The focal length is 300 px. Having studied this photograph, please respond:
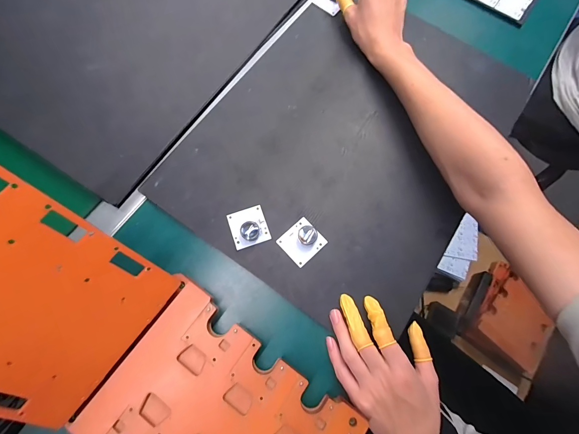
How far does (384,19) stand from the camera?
16.35 inches

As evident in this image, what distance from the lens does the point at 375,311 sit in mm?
337

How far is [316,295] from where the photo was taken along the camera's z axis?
0.36 meters

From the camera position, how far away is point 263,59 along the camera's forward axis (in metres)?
0.44

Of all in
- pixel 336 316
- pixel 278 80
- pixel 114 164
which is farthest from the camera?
pixel 278 80

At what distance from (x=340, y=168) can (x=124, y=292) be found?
0.942ft

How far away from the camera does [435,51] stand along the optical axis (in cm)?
46.5

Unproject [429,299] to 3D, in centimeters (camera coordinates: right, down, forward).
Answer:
(43.1, 25.4, 92.2)

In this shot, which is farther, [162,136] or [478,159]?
[162,136]

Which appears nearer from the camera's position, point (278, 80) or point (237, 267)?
point (237, 267)

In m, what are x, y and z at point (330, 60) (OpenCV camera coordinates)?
(0.062, -0.234, 0.449)

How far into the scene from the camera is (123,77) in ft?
1.38

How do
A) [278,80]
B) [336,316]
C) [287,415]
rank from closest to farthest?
[287,415] < [336,316] < [278,80]

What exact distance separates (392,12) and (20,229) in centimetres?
49.3

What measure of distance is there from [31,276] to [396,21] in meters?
0.52

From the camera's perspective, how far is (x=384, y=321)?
1.078 feet

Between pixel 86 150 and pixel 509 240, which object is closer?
pixel 509 240

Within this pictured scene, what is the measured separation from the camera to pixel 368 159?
40.7 centimetres

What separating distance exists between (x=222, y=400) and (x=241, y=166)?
0.27 meters

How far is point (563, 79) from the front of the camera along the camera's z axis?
2.222 feet

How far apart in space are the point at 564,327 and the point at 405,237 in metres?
0.17

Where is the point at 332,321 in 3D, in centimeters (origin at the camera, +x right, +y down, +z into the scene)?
(5.0, 11.9, 34.2)

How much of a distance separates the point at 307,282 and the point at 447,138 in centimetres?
23.6
